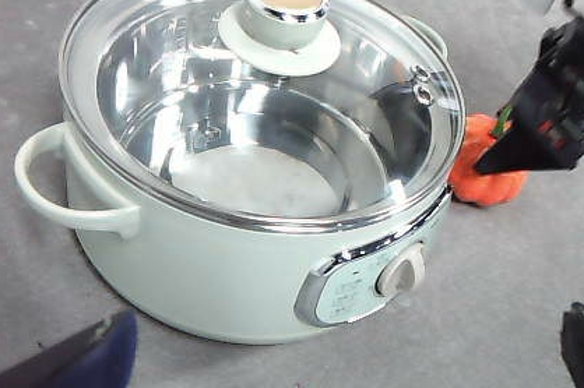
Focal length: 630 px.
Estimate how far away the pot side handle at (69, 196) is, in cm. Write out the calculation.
True span ≈ 3.4 cm
Edge pixels: (46, 216), (97, 173)
Span in the image = √((97 − 46)² + (216 − 173)²) = 67 px
Depth = focal length × true span / span in the image = 630 × 3.4 / 67 = 32.0 cm
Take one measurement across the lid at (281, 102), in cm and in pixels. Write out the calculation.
True span ≈ 23.8 cm
Edge pixels: (65, 37), (455, 155)
Span in the image = √((455 − 65)² + (155 − 37)²) = 407 px
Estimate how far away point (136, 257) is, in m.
0.351
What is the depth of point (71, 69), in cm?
35.5
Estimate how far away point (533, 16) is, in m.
0.792
